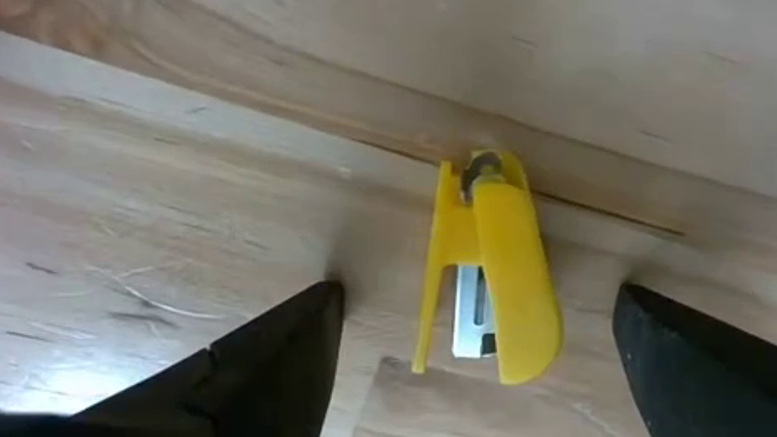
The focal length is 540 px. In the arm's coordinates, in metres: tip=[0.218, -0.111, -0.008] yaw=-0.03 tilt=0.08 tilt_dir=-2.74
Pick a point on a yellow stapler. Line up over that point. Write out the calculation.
Yellow stapler: at (494, 267)
Spot straight below the gripper: (485, 317)
Gap right in the image ~ 0.000 m
Gap up in the image ~ 0.022 m
Image right, in the arm's axes = (cos(yaw), sin(yaw)) = (cos(-0.03), sin(-0.03)) = (1.000, -0.030)
Image up, in the arm's axes = (-sin(yaw), cos(yaw)) = (0.030, 1.000)
Move = gap right * image right + gap up * image up = 0.000 * (1.000, -0.030) + 0.022 * (0.030, 1.000) = (0.001, 0.022) m
Target = tip + move = (0.218, -0.111) + (0.001, 0.022) = (0.219, -0.089) m
Length of the move = sqrt(0.001**2 + 0.022**2) = 0.022 m
Lined up to begin with (within 0.02 m)? 0.022 >= 0.02, so no
